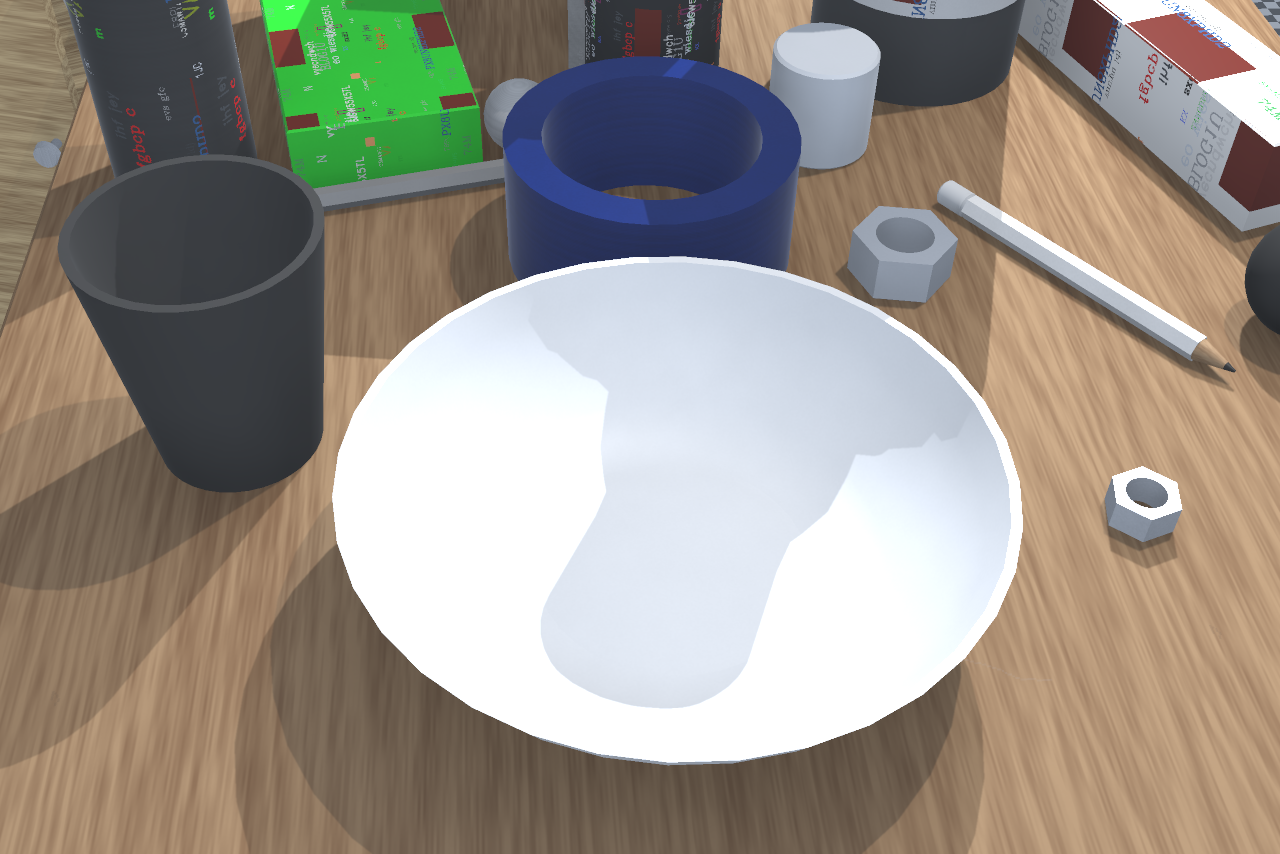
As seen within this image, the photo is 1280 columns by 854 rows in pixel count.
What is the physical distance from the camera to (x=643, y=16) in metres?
0.54

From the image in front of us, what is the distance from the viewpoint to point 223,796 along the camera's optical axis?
37.3 cm

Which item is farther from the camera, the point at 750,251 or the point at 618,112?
the point at 618,112

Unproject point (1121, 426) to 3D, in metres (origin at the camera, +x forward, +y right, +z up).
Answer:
(0.475, 0.156, 0.000)

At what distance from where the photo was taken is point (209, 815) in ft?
1.21

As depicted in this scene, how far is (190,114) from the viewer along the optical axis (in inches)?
20.38

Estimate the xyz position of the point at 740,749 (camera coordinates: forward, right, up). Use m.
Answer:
(0.334, 0.023, -0.074)

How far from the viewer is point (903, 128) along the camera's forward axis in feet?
1.96

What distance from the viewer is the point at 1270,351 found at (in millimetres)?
503

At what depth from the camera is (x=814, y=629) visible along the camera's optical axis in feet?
1.34

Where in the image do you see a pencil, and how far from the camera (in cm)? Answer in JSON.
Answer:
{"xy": [1082, 276], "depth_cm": 51.8}

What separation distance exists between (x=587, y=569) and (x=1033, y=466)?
147mm

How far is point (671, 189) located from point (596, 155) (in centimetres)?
3.4

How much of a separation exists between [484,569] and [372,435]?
0.05m

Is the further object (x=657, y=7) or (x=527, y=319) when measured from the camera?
(x=657, y=7)

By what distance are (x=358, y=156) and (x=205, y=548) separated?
0.590 feet

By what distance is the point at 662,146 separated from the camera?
552mm

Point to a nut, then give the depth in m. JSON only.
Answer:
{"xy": [1147, 493], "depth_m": 0.448}

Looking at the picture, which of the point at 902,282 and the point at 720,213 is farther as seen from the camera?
the point at 902,282
